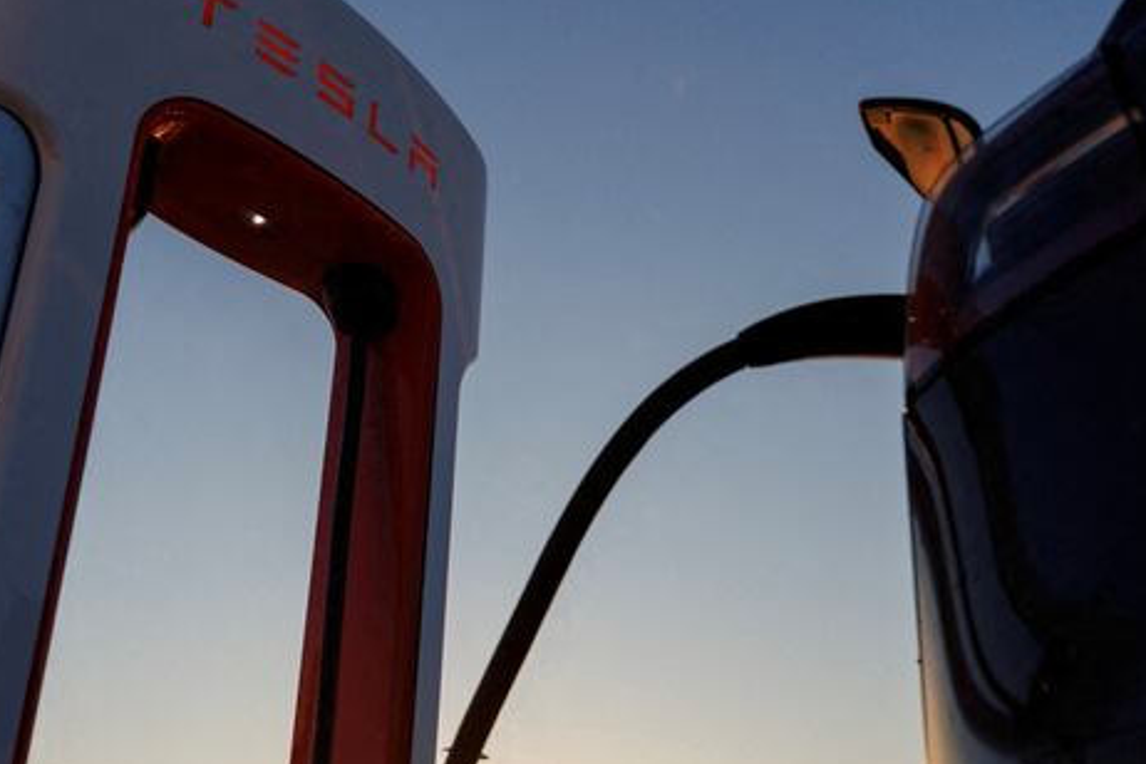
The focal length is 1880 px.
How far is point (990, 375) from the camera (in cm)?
327.1
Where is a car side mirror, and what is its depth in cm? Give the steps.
Pixel: (921, 137)
Opposite edges: (861, 115), (968, 157)
Span in pixels = √((968 − 861)² + (157 − 115)²) = 115 px
True span ≈ 23.5 cm
Depth = focal length × true span ÷ span in pixels = 1880 × 23.5 ÷ 115 = 384.2 cm
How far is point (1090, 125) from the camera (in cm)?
320.9
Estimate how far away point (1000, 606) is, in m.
3.170
